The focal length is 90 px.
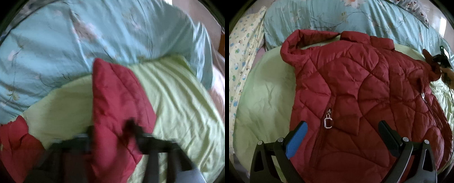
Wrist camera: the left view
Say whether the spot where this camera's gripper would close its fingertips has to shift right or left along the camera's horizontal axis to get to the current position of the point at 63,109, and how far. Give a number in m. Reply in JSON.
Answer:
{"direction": "left", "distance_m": 0.129}

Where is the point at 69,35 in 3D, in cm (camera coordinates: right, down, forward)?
(-11.4, -15.3, 15.9)

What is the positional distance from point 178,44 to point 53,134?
1.749ft

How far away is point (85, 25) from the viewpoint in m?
0.161

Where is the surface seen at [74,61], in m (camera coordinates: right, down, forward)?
(-0.108, -0.092, 0.203)

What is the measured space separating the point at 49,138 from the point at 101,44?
0.934 feet

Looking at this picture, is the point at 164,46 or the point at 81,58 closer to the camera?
the point at 81,58

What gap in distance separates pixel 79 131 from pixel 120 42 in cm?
26.0

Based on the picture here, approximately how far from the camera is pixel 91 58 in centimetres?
22.0

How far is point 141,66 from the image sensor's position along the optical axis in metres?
0.259

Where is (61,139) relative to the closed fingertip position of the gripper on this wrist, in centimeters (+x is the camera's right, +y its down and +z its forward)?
(-12.0, 6.2, 2.3)

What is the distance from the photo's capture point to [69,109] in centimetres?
19.2

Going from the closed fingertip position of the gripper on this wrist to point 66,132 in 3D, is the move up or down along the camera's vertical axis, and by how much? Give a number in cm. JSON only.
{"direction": "down", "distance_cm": 4.4}

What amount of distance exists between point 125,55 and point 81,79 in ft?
0.506

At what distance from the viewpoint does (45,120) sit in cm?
17.8

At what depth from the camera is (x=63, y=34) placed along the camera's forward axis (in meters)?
0.149

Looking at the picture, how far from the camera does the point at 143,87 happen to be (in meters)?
0.213

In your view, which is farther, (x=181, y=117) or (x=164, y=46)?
(x=164, y=46)

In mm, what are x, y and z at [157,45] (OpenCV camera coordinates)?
(169, -197, 268)

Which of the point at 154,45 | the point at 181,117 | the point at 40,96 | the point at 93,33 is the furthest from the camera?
the point at 154,45

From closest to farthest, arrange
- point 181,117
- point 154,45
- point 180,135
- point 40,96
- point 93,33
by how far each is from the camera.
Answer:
point 180,135, point 181,117, point 93,33, point 40,96, point 154,45

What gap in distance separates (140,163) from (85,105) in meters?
0.172

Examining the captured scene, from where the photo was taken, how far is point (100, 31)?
185mm

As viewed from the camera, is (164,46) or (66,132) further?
(164,46)

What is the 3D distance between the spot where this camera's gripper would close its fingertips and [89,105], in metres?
0.091

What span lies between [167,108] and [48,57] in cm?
32.4

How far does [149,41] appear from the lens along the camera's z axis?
250mm
